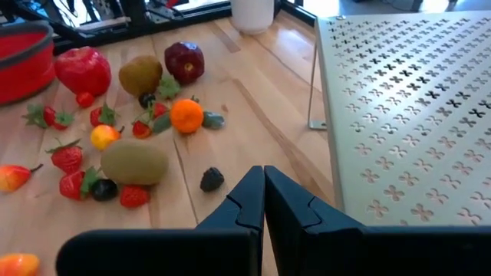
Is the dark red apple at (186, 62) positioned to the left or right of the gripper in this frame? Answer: Should be left.
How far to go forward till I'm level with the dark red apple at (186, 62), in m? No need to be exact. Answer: I'd say 0.32 m.
